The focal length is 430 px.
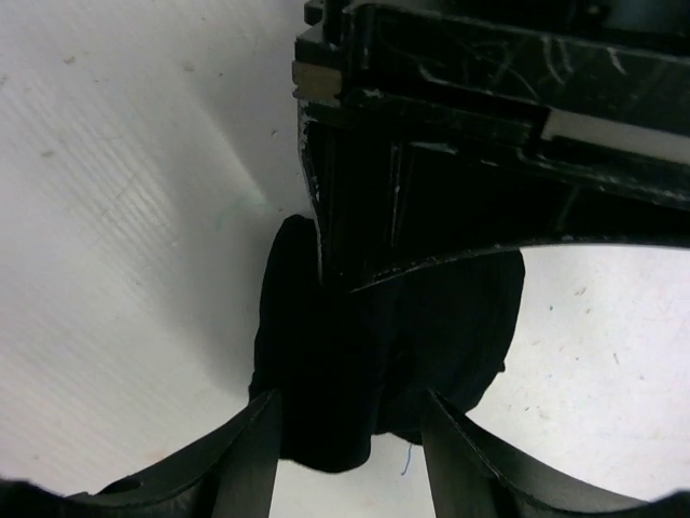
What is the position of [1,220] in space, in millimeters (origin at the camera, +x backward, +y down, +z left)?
(-141, -15, 118)

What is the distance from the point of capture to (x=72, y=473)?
0.191m

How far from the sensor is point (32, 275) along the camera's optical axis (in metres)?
0.150

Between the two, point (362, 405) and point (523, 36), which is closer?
point (523, 36)

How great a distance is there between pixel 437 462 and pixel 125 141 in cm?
14.0

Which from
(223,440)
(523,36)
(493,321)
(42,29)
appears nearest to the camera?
(523,36)

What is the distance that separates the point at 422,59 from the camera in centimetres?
7.6

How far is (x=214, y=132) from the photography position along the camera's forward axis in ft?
0.477

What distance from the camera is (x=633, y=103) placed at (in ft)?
0.223

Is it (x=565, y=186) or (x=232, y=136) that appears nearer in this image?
(x=565, y=186)

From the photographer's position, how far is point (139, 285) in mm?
162

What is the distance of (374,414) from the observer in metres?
0.147

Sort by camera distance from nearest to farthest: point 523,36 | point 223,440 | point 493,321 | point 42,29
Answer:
1. point 523,36
2. point 223,440
3. point 42,29
4. point 493,321

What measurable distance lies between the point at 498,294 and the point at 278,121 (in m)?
0.108

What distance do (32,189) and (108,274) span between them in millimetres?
37

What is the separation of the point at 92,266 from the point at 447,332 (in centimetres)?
13.5

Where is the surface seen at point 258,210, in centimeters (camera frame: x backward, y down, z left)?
(-16.1, -2.1, 3.6)

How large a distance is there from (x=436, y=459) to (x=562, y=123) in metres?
0.093

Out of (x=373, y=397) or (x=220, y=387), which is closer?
(x=373, y=397)

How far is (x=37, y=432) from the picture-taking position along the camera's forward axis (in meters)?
0.177

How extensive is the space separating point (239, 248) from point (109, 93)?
0.219 ft

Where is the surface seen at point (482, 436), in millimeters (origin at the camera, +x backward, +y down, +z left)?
(-97, 39, -30)

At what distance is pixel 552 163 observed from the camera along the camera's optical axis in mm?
79
